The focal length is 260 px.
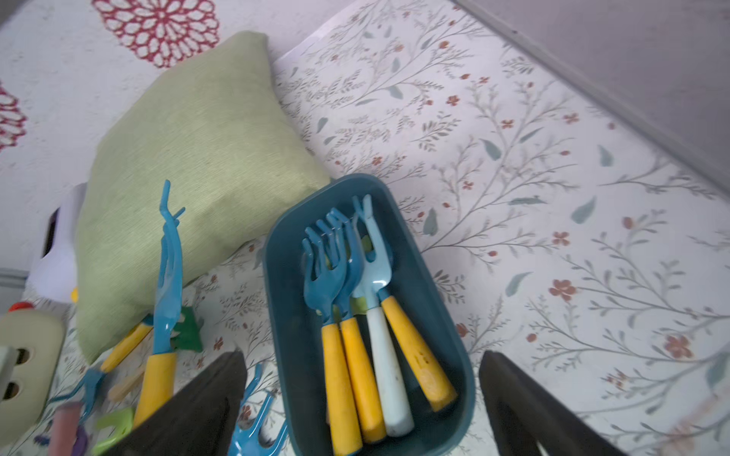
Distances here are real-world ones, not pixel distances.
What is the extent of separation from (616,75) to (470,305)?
318mm

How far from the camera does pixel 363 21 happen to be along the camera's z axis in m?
0.487

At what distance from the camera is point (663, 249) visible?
219 millimetres

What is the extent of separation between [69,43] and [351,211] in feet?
1.789

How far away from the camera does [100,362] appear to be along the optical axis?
438 millimetres

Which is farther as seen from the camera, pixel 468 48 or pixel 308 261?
pixel 468 48

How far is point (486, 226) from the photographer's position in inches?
10.99

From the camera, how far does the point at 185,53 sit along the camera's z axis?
0.486 metres

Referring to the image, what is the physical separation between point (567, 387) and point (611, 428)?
0.109 feet

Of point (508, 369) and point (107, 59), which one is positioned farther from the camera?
point (107, 59)

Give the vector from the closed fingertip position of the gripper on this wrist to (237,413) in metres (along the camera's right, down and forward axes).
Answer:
(-0.047, 0.015, -0.002)

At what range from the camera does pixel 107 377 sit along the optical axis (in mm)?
420

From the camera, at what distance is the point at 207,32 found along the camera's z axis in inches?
18.75

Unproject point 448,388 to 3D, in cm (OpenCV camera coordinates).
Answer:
(7.6, 13.5, 22.3)

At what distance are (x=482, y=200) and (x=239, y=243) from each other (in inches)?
12.24

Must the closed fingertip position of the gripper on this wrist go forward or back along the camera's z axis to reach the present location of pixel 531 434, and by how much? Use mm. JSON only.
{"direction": "back", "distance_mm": 21}

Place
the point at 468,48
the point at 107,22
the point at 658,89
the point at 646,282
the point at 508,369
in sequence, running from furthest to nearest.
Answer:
1. the point at 107,22
2. the point at 468,48
3. the point at 658,89
4. the point at 646,282
5. the point at 508,369

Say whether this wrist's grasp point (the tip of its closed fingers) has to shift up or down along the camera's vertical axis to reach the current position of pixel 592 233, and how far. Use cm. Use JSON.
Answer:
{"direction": "up", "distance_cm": 4.2}

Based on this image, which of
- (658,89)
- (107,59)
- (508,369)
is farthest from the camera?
(107,59)

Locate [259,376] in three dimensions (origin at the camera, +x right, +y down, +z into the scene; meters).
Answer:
(-0.127, 0.179, 0.318)

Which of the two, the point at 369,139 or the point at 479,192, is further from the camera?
the point at 369,139

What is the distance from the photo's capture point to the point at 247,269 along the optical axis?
385 mm

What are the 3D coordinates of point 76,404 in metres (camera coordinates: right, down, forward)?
(-0.410, 0.243, 0.366)

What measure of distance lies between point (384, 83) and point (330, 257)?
0.277 m

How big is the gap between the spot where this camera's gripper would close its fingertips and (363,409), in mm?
174

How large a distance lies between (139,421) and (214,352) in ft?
0.667

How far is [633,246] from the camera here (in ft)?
0.747
